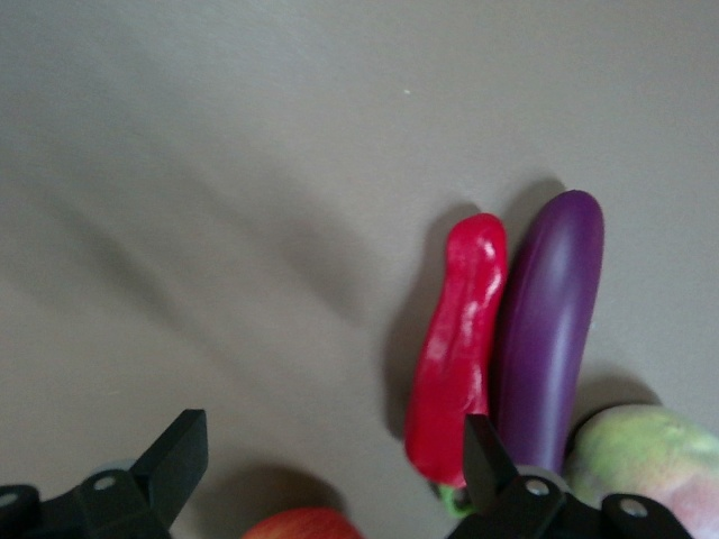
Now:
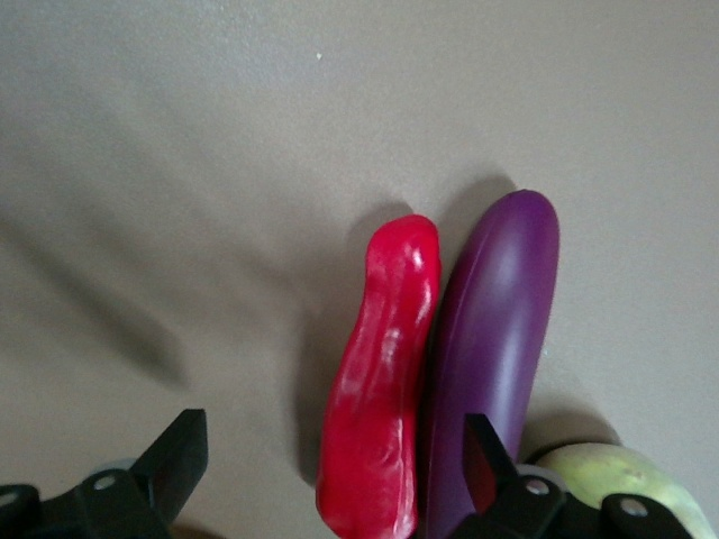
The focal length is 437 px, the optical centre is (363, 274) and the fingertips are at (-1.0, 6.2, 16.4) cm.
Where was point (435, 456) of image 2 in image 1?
[504, 408]
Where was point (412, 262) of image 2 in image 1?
[485, 251]
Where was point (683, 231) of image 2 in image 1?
[715, 220]
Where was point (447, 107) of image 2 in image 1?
[508, 125]
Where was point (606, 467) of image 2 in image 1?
[649, 421]
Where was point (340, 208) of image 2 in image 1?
[422, 209]
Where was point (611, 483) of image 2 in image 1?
[654, 433]
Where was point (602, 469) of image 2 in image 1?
[646, 423]
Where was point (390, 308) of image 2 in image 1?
[467, 288]
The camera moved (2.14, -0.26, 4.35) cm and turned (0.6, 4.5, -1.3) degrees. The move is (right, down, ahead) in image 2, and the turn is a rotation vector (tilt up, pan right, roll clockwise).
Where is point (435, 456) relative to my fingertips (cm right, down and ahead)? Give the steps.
Match in image 1: (504, 408)
Lens distortion: small
With the camera's turn undone = (504, 408) rotated by (-0.6, -4.5, 1.3) degrees = (464, 413)
Disparity in y = 413 - 456 = -43 px
Pixels from centre = 413 - 274 = 139 px
Depth = (focal length · move down - pixels from centre · move ahead) / disparity = (437 · (-0.26) - 139 · 4.35) / (-43) = (-113.62 - 604.65) / (-43) = -718.27 / (-43) = 16.7 cm
Right of the camera = (x - centre x) · depth / focal length = (435 - 363) · 16.7 / 437 = 2.8 cm
Down from the camera = (y - centre y) · depth / focal length = (456 - 274) · 16.7 / 437 = 7.0 cm
From the fingertips = (right, down, depth) - fingertips = (2.8, 7.0, 16.7) - (-1.0, 6.2, 16.4) = (3.8, 0.8, 0.3) cm
Is that point where the fingertips would close? maybe
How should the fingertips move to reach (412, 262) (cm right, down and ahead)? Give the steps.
Match in image 1: (485, 251)
Lens distortion: small
With the camera's turn undone = (485, 251) rotated by (-0.6, -4.5, 1.3) degrees = (449, 258)
Disparity in x = 449 - 412 = 37 px
Pixels from centre = 449 - 363 = 86 px
Depth = (focal length · move right - pixels from centre · move ahead) / disparity = (437 · 2.14 - 86 · 4.35) / 37 = (935.18 - 374.1) / 37 = 561.08 / 37 = 15.2 cm
Right of the camera = (x - centre x) · depth / focal length = (412 - 363) · 15.2 / 437 = 1.7 cm
Down from the camera = (y - centre y) · depth / focal length = (262 - 274) · 15.2 / 437 = -0.4 cm
From the fingertips = (right, down, depth) - fingertips = (1.7, -0.4, 15.2) - (-1.0, 6.2, 16.4) = (2.7, -6.6, -1.2) cm
Is that point where the fingertips would close? no
